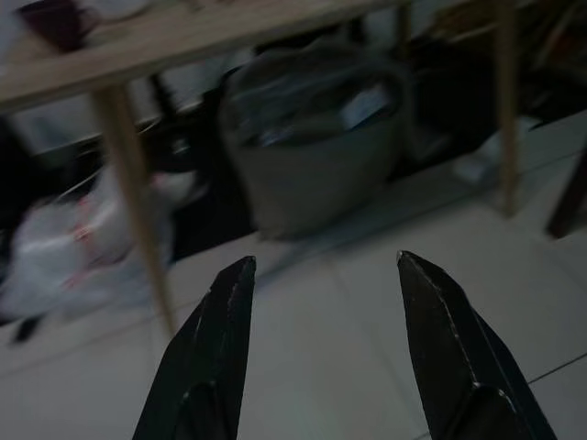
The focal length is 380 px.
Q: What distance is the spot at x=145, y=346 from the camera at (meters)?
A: around 0.922 m
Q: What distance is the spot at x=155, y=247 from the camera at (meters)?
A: around 0.764 m
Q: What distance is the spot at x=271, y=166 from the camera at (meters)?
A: around 0.898 m
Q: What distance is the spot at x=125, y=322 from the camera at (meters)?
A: around 0.981 m
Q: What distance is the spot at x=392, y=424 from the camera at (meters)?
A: around 0.742 m
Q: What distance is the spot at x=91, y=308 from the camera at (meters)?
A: around 1.009 m
